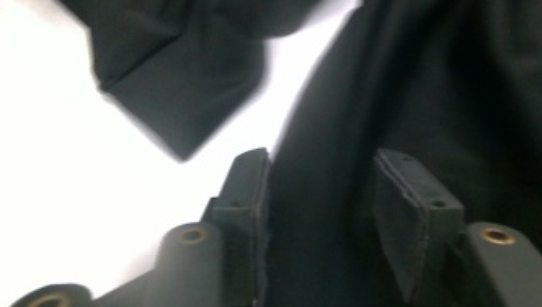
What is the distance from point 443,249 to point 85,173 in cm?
12.7

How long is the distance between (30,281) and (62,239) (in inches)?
0.62

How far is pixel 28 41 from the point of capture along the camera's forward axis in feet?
0.584

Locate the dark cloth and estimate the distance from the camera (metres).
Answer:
(467, 106), 0.126 metres

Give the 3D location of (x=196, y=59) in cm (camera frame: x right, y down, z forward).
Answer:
(-3.2, -4.0, 15.4)

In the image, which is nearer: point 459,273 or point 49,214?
point 459,273

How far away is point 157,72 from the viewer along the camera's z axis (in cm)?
15.5

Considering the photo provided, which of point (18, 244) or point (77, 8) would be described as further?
point (77, 8)

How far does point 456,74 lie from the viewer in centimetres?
13.6

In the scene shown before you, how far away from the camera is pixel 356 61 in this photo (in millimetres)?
146

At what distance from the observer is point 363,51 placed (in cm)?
14.9

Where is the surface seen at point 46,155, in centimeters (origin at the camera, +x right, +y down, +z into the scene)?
(-8.8, 0.1, 14.4)

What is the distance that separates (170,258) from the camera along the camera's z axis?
0.210 feet

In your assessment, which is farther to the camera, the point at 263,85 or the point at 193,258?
the point at 263,85

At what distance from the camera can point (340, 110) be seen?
5.14 inches

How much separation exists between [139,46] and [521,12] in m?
0.172

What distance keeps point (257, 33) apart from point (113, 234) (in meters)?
0.101

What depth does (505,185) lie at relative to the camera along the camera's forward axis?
0.104m
